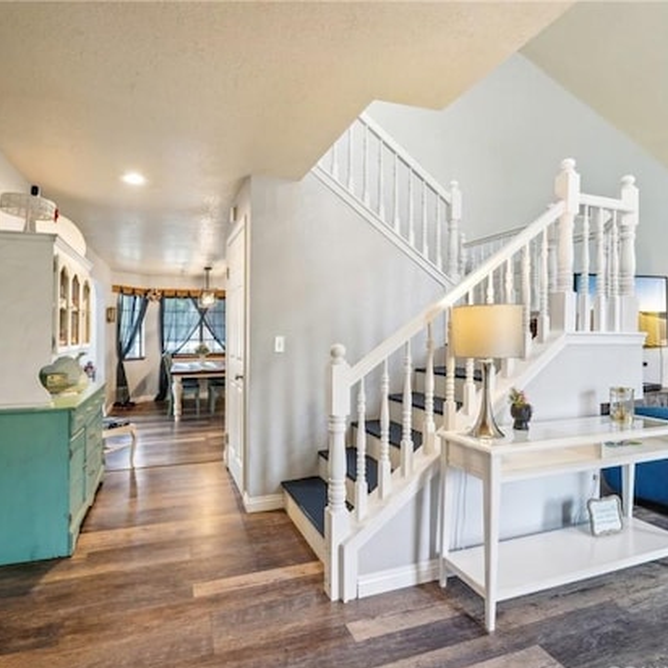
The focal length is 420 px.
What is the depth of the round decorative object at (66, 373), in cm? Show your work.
Opposite edges: (38, 375), (88, 376)
Actual size ≈ 28.9 cm
Size in pixels = √((88 − 38)² + (376 − 375)²) = 50 px
Distance = focal length × actual size / size in pixels = 420 × 28.9 / 50 = 242.8 cm
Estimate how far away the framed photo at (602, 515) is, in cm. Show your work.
Opposite edges: (601, 497), (607, 534)
Actual size ≈ 20.9 cm
Size in pixels = √((607 − 601)² + (534 − 497)²) = 37 px
Distance = focal length × actual size / size in pixels = 420 × 20.9 / 37 = 237.2 cm
